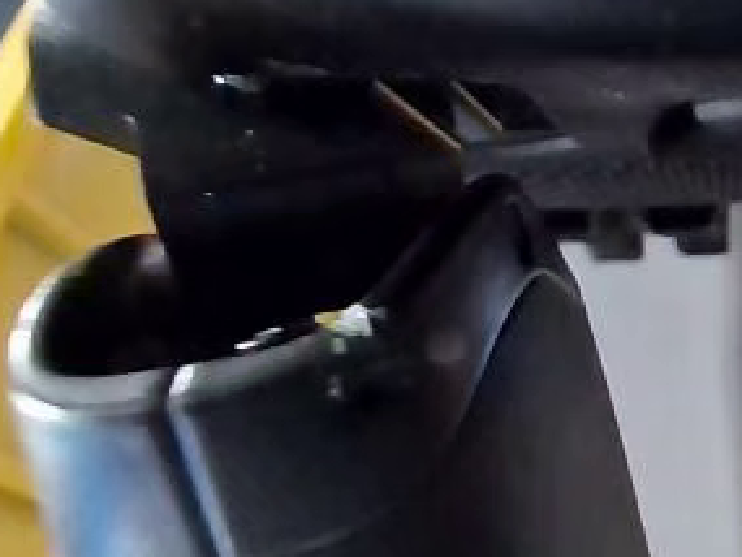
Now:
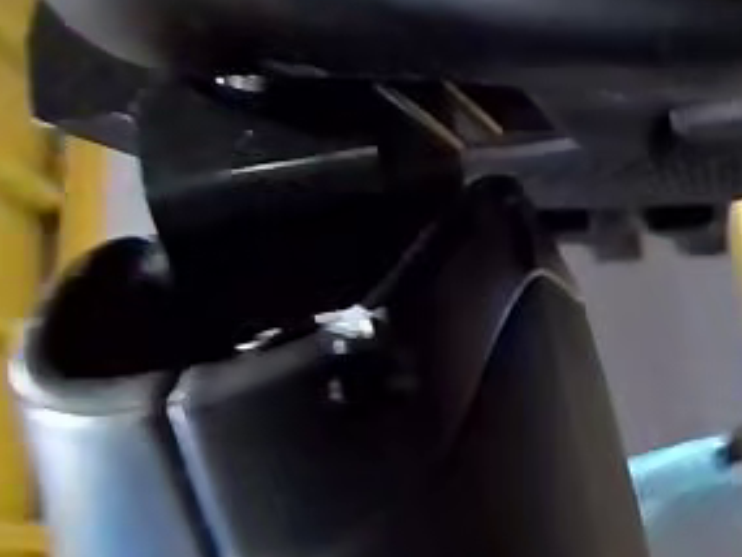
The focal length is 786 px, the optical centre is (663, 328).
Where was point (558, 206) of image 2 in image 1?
on the gripper
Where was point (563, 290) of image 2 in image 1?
on the gripper
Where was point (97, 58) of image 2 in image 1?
on the gripper
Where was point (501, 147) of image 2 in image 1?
on the gripper
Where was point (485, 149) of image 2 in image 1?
on the gripper
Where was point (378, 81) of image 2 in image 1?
on the gripper
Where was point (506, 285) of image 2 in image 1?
on the gripper
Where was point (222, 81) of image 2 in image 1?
on the gripper
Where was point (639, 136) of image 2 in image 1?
on the gripper
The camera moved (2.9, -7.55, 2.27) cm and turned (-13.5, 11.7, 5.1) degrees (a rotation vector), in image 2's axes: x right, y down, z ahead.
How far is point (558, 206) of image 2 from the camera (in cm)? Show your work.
Match in image 1: it moves with the camera, so can't triangulate
Depth by eye: about 9.3 cm
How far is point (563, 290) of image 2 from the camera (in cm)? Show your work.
Match in image 1: it moves with the camera, so can't triangulate
Depth by eye: about 7.8 cm
